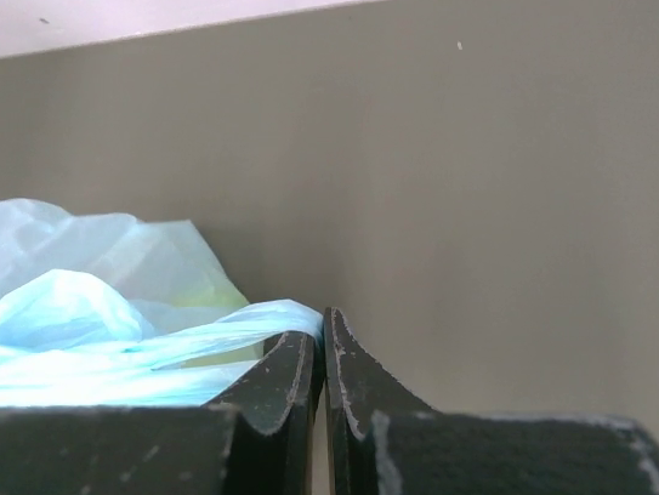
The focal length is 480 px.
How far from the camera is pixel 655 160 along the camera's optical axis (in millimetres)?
331

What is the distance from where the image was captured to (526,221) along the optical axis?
1.114ft

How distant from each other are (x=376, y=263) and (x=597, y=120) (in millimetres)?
197

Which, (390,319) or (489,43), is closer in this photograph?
(390,319)

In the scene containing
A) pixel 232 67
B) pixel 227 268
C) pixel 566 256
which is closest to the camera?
pixel 566 256

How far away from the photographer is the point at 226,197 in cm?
41.0

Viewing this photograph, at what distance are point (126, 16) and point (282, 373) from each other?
1.701ft

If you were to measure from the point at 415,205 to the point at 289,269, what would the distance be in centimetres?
11.0

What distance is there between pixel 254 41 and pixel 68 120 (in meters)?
0.209

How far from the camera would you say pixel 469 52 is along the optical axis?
0.398m

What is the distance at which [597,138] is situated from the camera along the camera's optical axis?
346mm

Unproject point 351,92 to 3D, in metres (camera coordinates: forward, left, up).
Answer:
(0.414, -0.019, 0.134)

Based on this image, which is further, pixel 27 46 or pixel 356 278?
pixel 27 46

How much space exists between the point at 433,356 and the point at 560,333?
3.31 inches

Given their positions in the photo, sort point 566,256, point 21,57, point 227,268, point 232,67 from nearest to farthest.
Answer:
point 566,256 < point 227,268 < point 232,67 < point 21,57

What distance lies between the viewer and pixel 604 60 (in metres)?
0.366

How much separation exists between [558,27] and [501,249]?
0.651ft

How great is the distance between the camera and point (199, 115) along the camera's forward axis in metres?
0.447

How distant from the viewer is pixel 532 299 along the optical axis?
0.321 meters

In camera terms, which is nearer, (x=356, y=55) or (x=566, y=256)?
(x=566, y=256)

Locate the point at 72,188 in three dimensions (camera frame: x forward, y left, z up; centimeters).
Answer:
(45.8, 24.7, 5.7)

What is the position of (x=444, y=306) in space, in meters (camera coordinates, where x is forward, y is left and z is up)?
(0.334, -0.081, -0.042)

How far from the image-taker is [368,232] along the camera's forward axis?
0.367 metres
